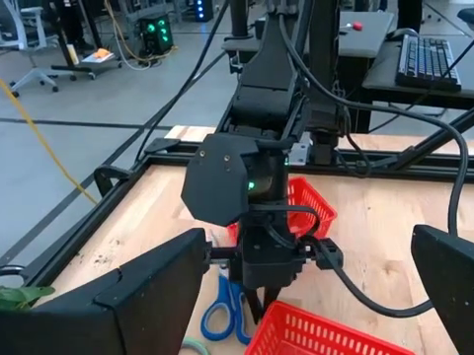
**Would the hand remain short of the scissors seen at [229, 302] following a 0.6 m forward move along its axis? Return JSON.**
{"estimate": false}

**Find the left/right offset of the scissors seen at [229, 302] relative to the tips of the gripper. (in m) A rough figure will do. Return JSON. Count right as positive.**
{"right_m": -0.07}

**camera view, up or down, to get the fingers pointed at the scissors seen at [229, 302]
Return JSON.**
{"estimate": "down"}

